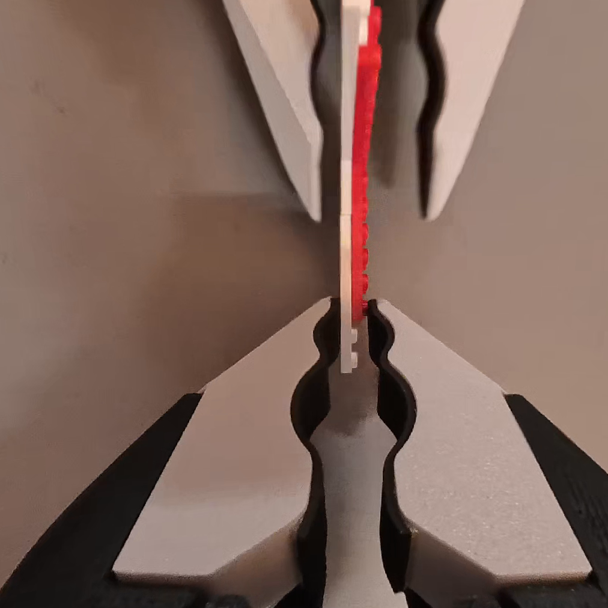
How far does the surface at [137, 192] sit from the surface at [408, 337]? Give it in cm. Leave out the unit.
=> 11.2
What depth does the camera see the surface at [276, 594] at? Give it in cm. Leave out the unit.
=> 7.0
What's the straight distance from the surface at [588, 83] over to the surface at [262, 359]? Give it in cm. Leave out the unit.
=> 17.5
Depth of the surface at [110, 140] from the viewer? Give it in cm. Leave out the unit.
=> 17.8
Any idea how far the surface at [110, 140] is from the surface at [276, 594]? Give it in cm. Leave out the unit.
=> 15.7
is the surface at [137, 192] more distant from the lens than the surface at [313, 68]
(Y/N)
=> Y
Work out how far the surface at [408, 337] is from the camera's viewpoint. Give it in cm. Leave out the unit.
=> 11.1
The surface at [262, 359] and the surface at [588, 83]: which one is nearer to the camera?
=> surface at [262, 359]
